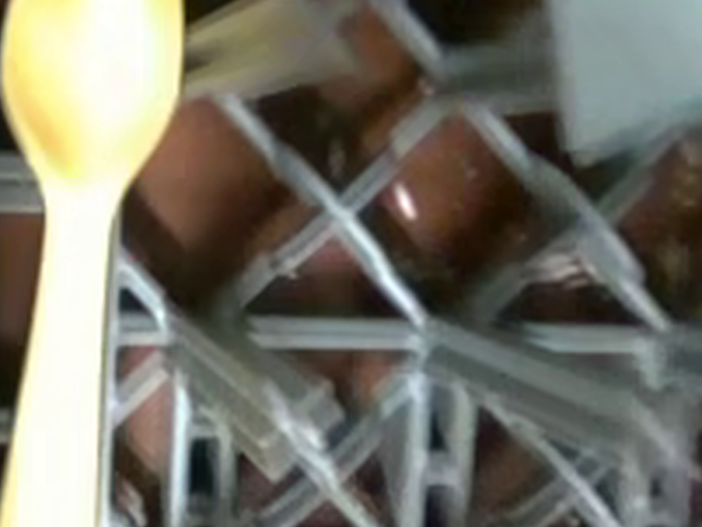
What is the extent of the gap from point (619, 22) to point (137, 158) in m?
0.09

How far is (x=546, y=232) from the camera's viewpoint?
0.25 m

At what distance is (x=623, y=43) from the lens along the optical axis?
15.0 centimetres

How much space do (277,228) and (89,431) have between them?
57mm

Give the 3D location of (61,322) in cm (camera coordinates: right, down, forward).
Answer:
(-5.5, 1.1, 20.8)

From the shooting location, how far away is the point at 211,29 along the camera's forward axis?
8.30 inches

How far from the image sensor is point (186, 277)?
231 mm

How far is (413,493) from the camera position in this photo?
241 mm

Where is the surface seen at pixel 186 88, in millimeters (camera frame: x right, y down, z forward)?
(-33, -34, 223)

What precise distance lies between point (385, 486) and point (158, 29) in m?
0.11

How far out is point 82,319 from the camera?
0.686 ft

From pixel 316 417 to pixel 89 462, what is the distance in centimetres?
7.8

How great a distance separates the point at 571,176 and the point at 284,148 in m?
0.06

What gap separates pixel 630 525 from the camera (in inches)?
10.11

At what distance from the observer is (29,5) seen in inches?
7.62

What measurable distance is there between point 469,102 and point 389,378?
0.06 m

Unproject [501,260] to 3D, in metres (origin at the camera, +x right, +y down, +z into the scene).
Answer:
(0.030, -0.001, 0.251)

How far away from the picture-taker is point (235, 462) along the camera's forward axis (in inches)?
9.08
